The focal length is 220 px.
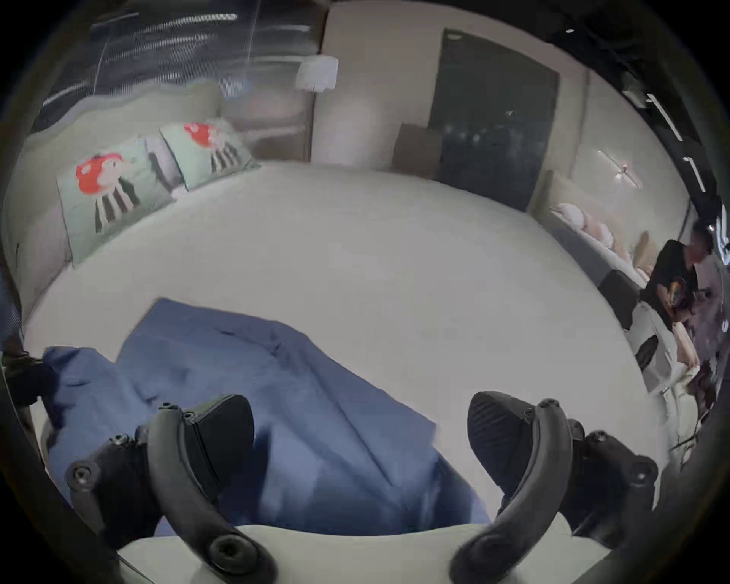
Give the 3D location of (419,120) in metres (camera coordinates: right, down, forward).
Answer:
(0.590, -1.889, 1.823)

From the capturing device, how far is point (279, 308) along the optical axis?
0.235 meters

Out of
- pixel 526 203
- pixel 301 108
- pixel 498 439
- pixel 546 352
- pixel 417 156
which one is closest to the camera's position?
pixel 498 439

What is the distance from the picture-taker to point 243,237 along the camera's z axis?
13.61 inches

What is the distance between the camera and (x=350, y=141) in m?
2.104

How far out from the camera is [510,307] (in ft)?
0.946

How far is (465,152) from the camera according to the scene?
1.937m

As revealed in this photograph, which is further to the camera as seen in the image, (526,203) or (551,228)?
(526,203)

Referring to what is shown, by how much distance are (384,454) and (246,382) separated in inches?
5.01

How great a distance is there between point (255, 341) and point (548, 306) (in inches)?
18.12

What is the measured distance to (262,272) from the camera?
0.911ft

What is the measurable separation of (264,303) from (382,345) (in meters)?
0.144

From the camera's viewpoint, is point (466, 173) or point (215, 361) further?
point (466, 173)

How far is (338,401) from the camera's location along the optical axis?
159mm

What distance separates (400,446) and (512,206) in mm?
2956

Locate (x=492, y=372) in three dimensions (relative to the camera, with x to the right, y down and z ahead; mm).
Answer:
(140, 87, 202)

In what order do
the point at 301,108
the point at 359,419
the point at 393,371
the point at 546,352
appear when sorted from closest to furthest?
1. the point at 359,419
2. the point at 393,371
3. the point at 546,352
4. the point at 301,108

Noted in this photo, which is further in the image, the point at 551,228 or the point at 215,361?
the point at 551,228

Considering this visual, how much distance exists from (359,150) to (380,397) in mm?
2638

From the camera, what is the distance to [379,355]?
8.15 inches

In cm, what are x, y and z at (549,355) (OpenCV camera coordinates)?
(26.0, 8.7, 22.3)

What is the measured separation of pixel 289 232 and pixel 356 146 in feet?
7.757

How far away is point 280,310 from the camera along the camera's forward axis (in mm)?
234
